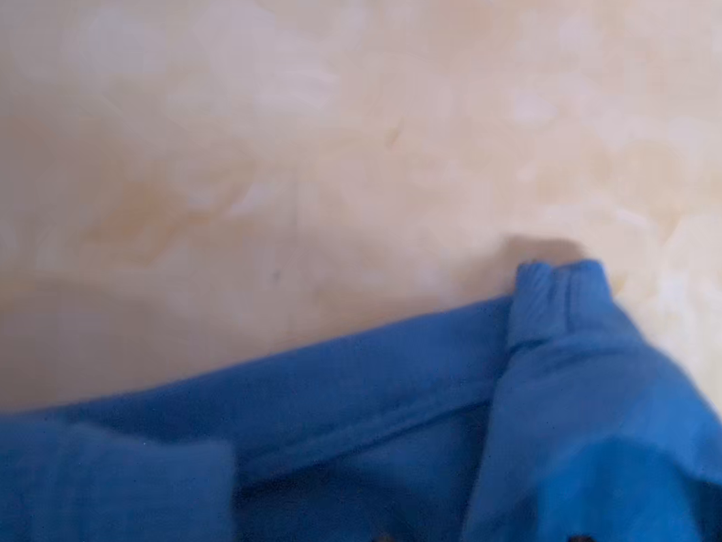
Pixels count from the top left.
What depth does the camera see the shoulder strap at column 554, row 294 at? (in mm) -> 112
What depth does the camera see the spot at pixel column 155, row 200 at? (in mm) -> 121
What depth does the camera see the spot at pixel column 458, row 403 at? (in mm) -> 107
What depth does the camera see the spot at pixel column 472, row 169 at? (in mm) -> 131
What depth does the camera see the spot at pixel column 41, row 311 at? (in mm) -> 112
